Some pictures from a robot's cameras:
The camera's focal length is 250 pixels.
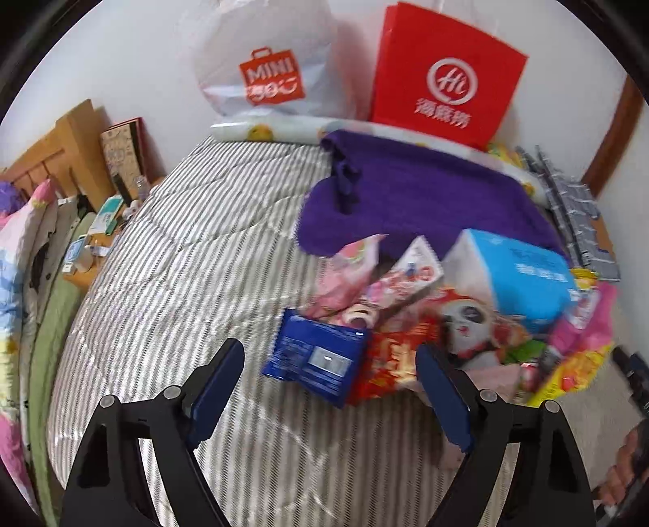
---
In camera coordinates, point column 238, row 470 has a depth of 11.3 cm.
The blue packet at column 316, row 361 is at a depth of 14.4 cm.
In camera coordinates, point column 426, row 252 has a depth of 19.4 cm.
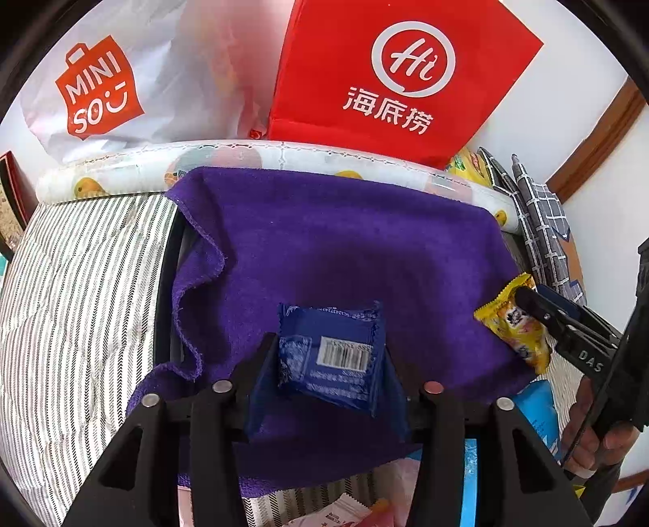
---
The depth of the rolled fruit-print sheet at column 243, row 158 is 17.4 cm.
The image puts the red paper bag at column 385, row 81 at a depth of 17.8 cm.
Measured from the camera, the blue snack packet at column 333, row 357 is 9.8 cm away.
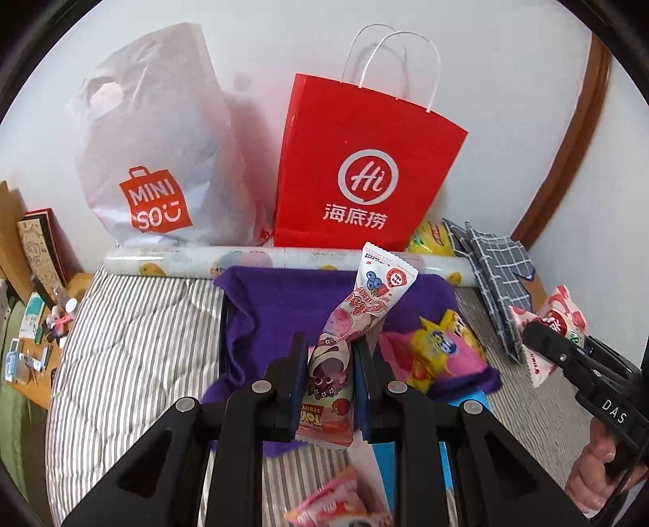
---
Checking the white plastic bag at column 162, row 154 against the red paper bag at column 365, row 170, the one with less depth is the white plastic bag.
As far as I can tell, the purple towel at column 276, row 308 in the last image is 31.2 cm from the camera.
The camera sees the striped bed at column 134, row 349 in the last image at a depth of 21.6 cm.
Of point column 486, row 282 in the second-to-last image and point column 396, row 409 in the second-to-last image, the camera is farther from point column 486, row 282 in the second-to-last image.
